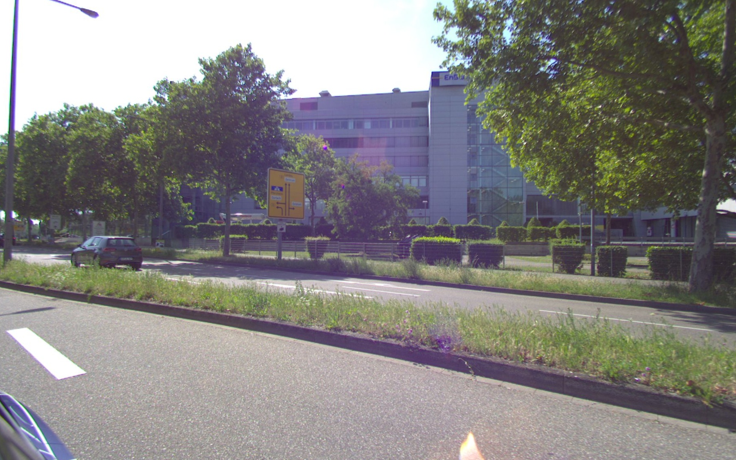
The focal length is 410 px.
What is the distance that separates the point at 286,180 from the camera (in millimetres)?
22892

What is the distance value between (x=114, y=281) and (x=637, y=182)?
789 inches

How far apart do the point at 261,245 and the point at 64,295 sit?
123 feet

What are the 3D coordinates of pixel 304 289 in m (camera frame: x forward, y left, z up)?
(11.98, 1.89, -1.70)

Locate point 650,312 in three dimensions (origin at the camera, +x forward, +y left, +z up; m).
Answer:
(9.32, -6.32, -1.80)

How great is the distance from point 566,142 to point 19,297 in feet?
56.0

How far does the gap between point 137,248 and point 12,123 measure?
5902 mm

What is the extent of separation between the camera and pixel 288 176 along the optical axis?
908 inches

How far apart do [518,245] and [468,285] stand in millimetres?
32975

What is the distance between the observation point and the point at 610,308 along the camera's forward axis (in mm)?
9907

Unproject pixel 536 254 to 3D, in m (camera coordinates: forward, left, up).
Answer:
(43.40, -17.71, -2.44)

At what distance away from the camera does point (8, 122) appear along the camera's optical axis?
1391 cm

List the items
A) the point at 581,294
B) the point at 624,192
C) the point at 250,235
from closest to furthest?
the point at 581,294 < the point at 624,192 < the point at 250,235

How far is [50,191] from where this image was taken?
46.8 metres

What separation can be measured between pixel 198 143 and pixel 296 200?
263 inches

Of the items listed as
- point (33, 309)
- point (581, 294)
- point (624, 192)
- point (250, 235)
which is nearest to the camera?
point (33, 309)

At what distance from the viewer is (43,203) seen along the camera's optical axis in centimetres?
4624

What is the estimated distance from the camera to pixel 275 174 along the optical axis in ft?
73.3

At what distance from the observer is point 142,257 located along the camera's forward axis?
16.7 metres

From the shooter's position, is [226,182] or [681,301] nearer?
[681,301]

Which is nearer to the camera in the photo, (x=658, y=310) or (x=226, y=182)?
(x=658, y=310)

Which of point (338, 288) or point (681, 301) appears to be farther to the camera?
point (338, 288)

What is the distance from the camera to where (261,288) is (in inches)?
465
